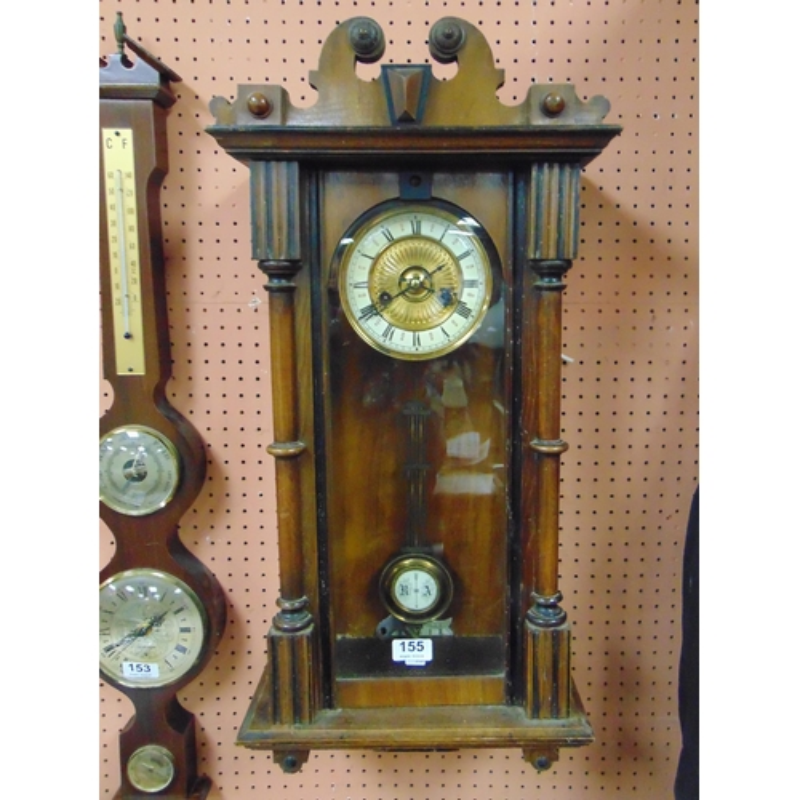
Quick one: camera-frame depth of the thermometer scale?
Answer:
850 mm
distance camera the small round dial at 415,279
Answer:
765 mm
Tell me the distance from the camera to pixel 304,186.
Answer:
742 mm
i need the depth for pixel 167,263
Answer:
900 mm
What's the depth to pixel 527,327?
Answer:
760 mm
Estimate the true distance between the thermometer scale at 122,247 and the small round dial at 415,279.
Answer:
317 mm
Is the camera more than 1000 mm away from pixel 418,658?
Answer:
no
